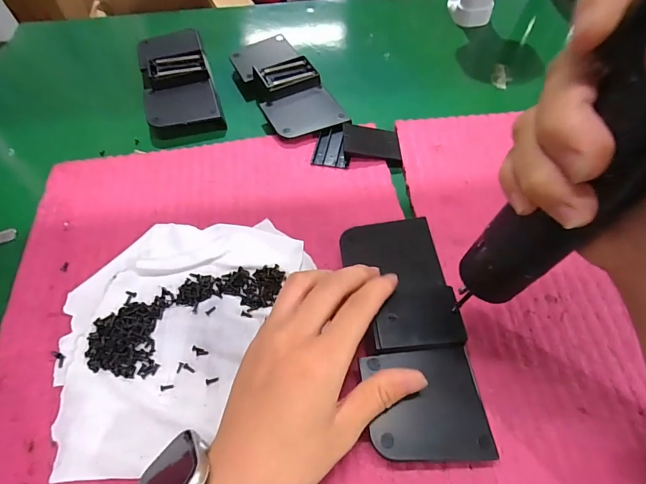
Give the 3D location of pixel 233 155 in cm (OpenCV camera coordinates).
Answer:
(-8.4, -8.2, 37.1)

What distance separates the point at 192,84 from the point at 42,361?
28.6 centimetres

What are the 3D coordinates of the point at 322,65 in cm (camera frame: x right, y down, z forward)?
(-0.1, -20.7, 45.7)

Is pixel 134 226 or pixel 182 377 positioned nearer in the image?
pixel 182 377

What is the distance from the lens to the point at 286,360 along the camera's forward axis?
0.207 metres

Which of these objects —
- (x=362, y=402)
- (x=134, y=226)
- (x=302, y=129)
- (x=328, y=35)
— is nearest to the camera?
(x=362, y=402)

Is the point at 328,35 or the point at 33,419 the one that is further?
the point at 328,35

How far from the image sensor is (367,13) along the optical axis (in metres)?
0.491

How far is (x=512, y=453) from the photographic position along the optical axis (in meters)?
0.237

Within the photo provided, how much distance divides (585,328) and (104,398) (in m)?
0.330

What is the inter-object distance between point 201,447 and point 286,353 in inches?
2.48

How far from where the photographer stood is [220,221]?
332mm

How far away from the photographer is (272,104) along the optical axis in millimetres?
390

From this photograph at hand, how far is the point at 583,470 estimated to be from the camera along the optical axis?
0.233m

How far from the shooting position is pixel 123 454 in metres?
0.242

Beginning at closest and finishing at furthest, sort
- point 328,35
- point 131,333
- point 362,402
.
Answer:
point 362,402 < point 131,333 < point 328,35

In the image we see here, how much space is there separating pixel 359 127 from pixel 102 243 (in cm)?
25.3

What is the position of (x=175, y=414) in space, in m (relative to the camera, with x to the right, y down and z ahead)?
(-0.094, 0.110, 0.250)

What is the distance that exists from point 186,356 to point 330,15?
448 millimetres

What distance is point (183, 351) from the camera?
0.889 feet

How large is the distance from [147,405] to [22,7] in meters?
2.085

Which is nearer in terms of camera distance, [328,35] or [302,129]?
[302,129]

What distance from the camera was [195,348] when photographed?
27.1 centimetres
